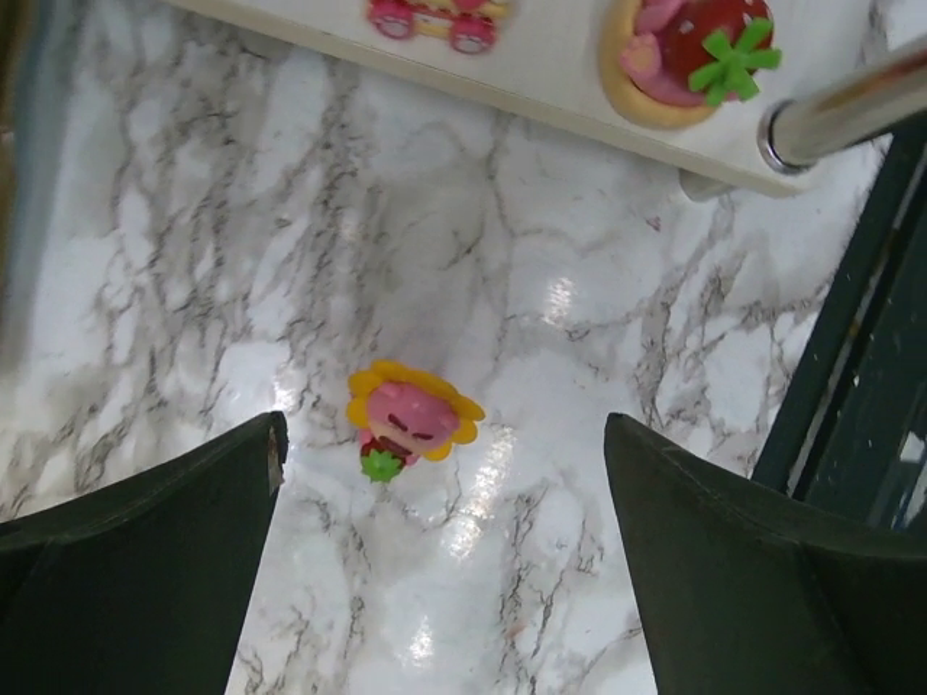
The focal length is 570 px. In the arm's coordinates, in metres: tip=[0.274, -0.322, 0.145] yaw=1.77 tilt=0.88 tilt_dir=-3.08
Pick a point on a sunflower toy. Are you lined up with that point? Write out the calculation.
Sunflower toy: pixel (410, 413)
Where the gripper would land if lowered straight down: (422, 402)
Gap right in the picture ≈ -0.005 m
Gap up in the picture ≈ -0.004 m
Picture right, in the arm's axes = (cos(yaw), sin(yaw)) = (cos(1.77), sin(1.77)) = (-0.198, 0.980)
Picture up, in the arm's axes = (-sin(yaw), cos(yaw)) = (-0.980, -0.198)
Move = gap right × picture right + gap up × picture up = -0.005 × (-0.198, 0.980) + (-0.004) × (-0.980, -0.198) = (0.005, -0.004) m
Target = tip + move = (0.274, -0.322) + (0.005, -0.004) = (0.279, -0.326) m
Distance to move = √(0.005² + (-0.004)²) = 0.006 m
Lined up (within 0.02 m)? 0.006 < 0.02, so yes
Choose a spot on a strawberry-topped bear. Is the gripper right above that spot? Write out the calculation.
Strawberry-topped bear: pixel (693, 51)
Where the gripper would land if lowered straight down: (422, 402)
Gap right in the picture ≈ 0.080 m
Gap up in the picture ≈ 0.111 m
Picture right, in the arm's axes = (cos(yaw), sin(yaw)) = (cos(1.77), sin(1.77)) = (-0.198, 0.980)
Picture up, in the arm's axes = (-sin(yaw), cos(yaw)) = (-0.980, -0.198)
Move = gap right × picture right + gap up × picture up = 0.080 × (-0.198, 0.980) + 0.111 × (-0.980, -0.198) = (-0.125, 0.056) m
Target = tip + move = (0.274, -0.322) + (-0.125, 0.056) = (0.149, -0.266) m
Distance to move = √((-0.125)² + 0.056²) = 0.137 m
Lined up (within 0.02 m)? 0.137 ≥ 0.02, so no
